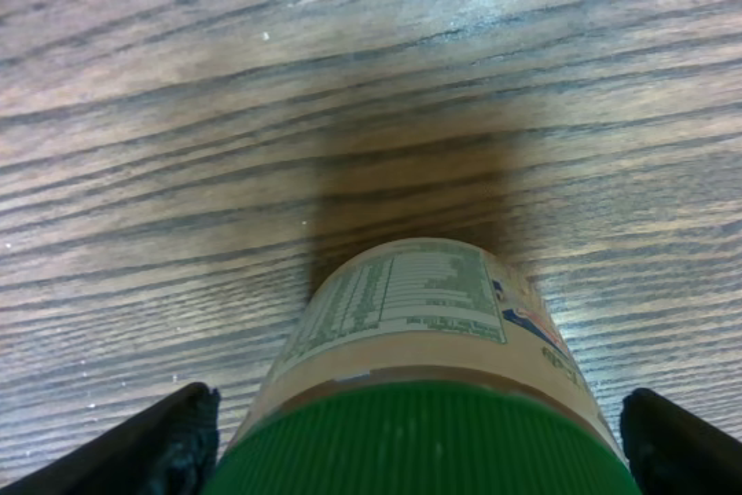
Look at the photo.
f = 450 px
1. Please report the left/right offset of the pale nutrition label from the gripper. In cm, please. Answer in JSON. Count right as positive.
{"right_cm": -0.2}
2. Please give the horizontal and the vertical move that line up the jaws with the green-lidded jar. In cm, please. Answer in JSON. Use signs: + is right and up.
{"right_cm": 0.0, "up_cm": 3.0}
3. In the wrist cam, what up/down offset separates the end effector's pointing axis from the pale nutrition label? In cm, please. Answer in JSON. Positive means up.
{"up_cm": 2.9}
